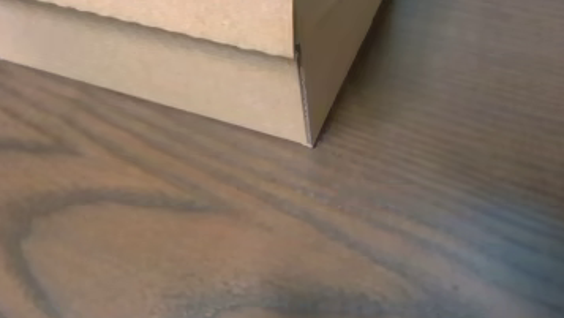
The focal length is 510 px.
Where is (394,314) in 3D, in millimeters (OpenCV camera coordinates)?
(42, 58, 189)

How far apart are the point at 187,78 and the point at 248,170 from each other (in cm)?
4.8

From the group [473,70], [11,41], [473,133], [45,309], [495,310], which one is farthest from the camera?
[11,41]

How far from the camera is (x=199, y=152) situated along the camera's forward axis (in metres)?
0.241

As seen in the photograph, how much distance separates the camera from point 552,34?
0.257m

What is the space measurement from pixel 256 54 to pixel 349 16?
0.054m

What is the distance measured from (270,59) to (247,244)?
76mm

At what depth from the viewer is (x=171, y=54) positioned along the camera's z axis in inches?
8.44

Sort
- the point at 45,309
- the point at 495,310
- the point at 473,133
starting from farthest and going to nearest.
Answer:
the point at 473,133, the point at 45,309, the point at 495,310

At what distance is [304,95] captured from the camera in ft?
0.662

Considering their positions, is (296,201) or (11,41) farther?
(11,41)

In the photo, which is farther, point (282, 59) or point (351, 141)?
point (351, 141)

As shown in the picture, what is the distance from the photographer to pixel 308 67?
0.636 ft

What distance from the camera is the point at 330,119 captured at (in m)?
0.242

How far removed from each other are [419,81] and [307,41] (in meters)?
0.088

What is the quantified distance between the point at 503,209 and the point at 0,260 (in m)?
0.214

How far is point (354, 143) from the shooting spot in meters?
0.234

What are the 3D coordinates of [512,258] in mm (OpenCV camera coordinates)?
(89, 38, 195)

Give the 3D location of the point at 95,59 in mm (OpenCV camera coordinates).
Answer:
(-89, -47, 248)

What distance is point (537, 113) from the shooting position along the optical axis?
232 millimetres

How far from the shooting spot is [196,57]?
0.209 metres

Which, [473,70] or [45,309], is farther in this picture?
[473,70]

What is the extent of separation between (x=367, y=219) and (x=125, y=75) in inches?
5.24
